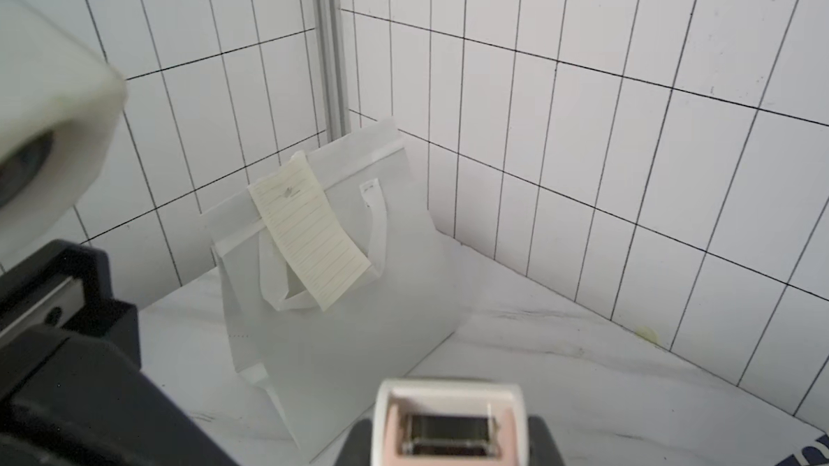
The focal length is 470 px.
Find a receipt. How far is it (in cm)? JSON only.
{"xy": [325, 260], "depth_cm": 45.9}
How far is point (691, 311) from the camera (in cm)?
56.5
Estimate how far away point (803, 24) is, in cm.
39.9
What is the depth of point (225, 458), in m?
0.11
